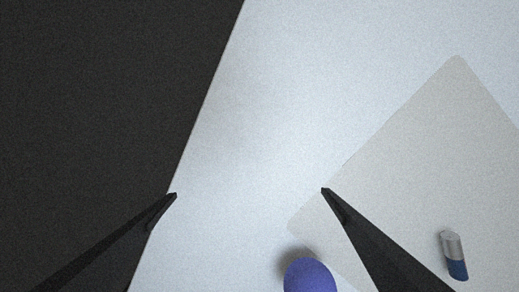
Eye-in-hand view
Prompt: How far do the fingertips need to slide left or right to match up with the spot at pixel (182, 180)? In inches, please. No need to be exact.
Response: 4 in left

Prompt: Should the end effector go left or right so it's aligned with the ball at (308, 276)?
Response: right

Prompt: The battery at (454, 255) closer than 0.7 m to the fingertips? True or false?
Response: true

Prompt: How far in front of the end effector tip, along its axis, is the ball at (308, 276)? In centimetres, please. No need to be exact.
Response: 5 cm

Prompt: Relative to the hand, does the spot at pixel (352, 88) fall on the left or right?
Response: right

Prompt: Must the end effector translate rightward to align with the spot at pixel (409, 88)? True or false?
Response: true

